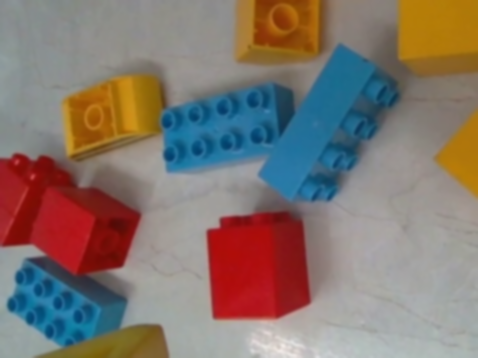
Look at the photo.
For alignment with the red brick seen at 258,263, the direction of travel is left.
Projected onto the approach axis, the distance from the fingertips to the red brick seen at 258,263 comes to 10.3 centimeters.
